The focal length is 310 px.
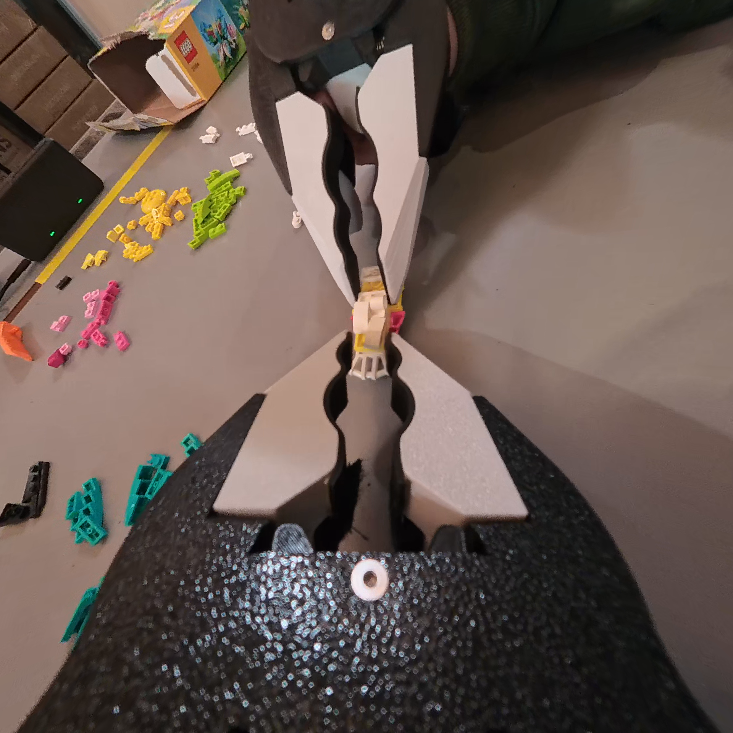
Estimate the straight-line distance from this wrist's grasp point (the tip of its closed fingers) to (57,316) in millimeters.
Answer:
342

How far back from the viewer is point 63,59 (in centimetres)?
251.8

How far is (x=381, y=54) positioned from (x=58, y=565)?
1.058 ft

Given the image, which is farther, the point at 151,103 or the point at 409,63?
the point at 151,103

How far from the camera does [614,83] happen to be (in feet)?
0.611

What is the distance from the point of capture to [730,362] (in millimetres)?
117

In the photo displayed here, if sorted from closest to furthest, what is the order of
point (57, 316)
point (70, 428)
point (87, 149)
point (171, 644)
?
point (171, 644) < point (70, 428) < point (57, 316) < point (87, 149)

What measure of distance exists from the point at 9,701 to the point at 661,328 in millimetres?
369

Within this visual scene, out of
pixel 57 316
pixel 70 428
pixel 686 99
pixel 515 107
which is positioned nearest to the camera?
pixel 686 99

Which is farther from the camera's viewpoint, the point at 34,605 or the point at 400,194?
the point at 34,605

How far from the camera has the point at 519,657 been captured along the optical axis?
0.042 metres

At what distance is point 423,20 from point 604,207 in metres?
0.120

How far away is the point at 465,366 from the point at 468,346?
1.1 cm

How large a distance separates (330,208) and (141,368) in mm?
190

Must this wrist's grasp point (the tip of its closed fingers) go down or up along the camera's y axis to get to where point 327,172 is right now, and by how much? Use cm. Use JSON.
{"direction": "up", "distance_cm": 7.8}

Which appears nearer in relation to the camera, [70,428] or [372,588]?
[372,588]

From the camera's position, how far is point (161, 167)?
1.169 ft

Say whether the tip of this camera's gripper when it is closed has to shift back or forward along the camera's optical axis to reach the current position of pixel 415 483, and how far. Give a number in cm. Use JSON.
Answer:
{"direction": "back", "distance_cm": 8.3}

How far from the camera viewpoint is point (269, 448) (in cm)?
7.7

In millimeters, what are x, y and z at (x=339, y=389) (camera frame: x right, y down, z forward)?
(-9, 8, 105)

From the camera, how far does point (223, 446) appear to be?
3.05 inches

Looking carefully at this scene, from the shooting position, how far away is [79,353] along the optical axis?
26.6cm

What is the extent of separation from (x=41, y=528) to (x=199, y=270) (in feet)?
0.681

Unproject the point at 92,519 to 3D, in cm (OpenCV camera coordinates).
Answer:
(-16.3, 9.1, 18.3)

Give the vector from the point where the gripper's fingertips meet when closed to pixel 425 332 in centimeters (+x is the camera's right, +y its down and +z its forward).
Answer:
(3.1, -0.3, 1.4)

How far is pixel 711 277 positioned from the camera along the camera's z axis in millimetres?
130

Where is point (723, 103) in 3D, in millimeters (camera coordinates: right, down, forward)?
(183, -135, 158)
